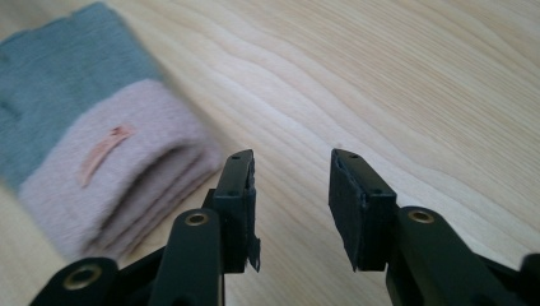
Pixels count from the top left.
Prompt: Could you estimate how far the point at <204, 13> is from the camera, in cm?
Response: roughly 19.9 centimetres

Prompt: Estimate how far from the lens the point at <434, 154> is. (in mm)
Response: roughly 153 millimetres

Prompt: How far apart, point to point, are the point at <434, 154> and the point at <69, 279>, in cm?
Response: roughly 16.6 centimetres

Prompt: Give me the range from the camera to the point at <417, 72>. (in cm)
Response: roughly 17.3 centimetres

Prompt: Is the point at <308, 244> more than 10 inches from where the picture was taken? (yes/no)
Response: no

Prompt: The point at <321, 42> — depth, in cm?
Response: roughly 18.4 centimetres

